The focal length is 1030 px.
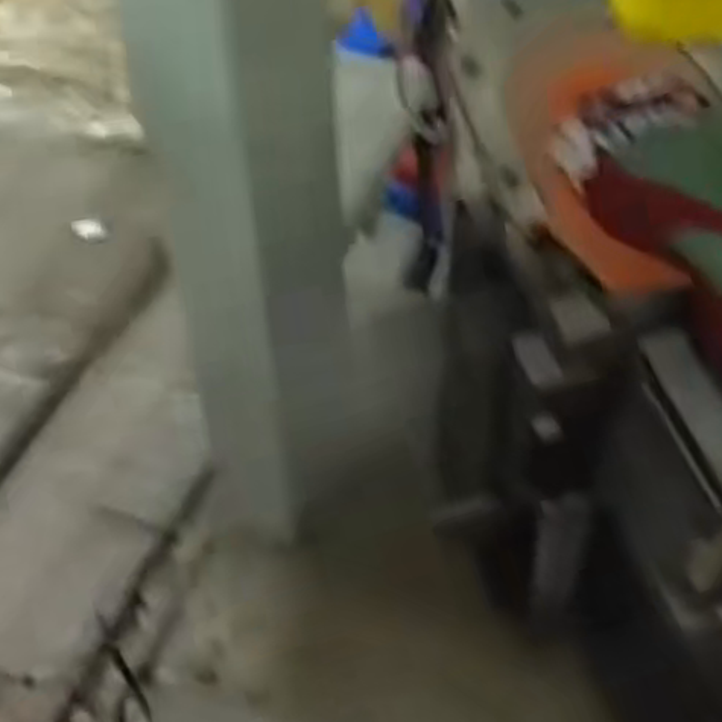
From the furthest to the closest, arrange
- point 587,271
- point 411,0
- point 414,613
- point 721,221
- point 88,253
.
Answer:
point 411,0
point 414,613
point 88,253
point 587,271
point 721,221

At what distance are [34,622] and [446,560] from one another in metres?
0.39

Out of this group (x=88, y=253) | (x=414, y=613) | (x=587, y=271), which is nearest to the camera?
(x=587, y=271)

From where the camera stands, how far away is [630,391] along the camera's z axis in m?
0.61

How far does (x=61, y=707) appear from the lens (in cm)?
86.7

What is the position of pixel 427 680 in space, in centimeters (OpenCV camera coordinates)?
(5.5, 26.1, 84.5)

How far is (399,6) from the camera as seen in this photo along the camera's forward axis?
1.15 m

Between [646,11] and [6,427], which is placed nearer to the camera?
[646,11]

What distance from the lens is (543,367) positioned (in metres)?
0.61

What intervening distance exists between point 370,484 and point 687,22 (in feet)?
1.50

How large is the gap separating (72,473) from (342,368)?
28.3cm

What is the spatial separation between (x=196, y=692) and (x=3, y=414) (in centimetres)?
29.2

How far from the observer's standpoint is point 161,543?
972 mm

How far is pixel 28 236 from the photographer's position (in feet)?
2.72

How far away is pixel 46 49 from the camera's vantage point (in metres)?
1.00

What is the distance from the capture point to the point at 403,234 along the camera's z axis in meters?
1.55

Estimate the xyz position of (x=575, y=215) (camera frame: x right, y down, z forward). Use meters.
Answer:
(0.137, -0.093, 0.650)

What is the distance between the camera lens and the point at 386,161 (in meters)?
1.22

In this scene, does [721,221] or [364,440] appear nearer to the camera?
[721,221]

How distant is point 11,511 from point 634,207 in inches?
24.74

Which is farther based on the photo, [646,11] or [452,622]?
[452,622]

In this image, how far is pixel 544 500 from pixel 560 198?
199mm

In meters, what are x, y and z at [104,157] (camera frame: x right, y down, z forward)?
(-0.216, -0.173, 0.877)
